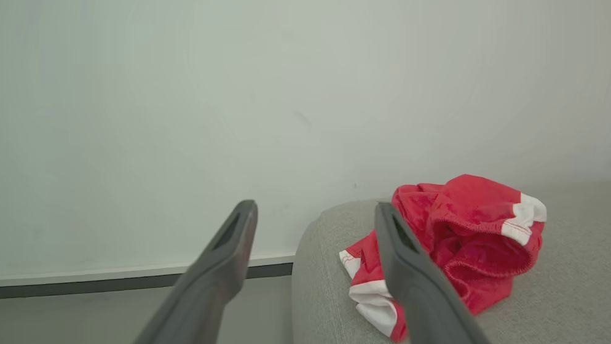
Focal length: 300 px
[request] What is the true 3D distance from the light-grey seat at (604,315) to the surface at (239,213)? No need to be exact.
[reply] 33 cm
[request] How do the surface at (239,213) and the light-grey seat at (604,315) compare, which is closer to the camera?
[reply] The surface at (239,213)
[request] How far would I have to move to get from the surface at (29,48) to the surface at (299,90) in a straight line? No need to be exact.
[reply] 50 cm
